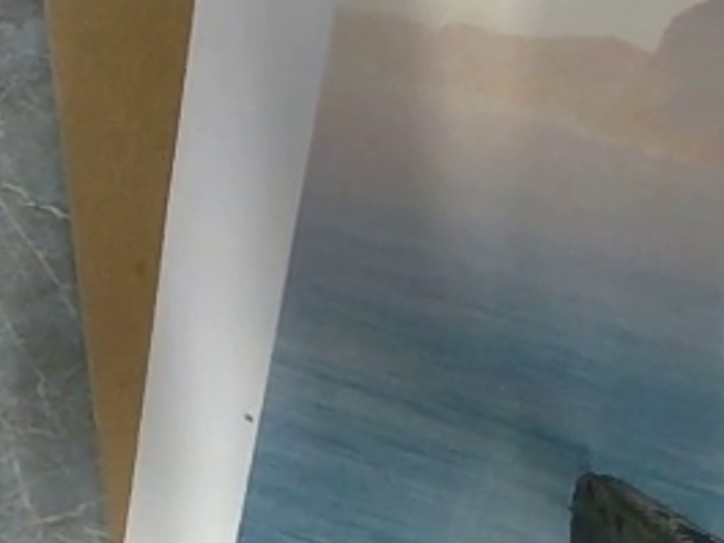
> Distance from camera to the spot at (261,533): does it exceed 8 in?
No
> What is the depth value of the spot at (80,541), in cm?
The depth is 17.6 cm.
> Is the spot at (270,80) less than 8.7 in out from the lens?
Yes
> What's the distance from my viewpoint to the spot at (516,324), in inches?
Somewhere near 5.9 in.
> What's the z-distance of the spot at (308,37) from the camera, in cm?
Roughly 14.4 cm.
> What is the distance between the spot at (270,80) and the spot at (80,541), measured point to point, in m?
Straight line: 0.077 m.
